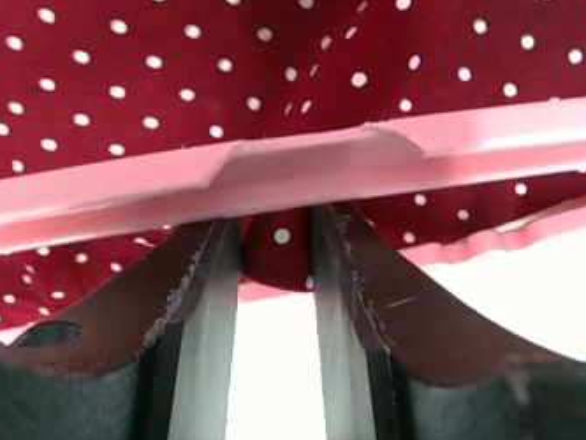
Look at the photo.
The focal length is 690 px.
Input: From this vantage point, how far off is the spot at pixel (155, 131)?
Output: 19.1 centimeters, roughly.
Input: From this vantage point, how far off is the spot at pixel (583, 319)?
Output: 20.5 centimeters, roughly.
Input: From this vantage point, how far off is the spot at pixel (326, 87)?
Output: 18.0 centimeters, roughly.
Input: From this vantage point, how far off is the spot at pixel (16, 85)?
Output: 19.3 centimeters, roughly.
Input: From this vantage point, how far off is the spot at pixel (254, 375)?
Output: 23.4 centimeters, roughly.
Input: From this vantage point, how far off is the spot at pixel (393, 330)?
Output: 7.7 centimeters, roughly.
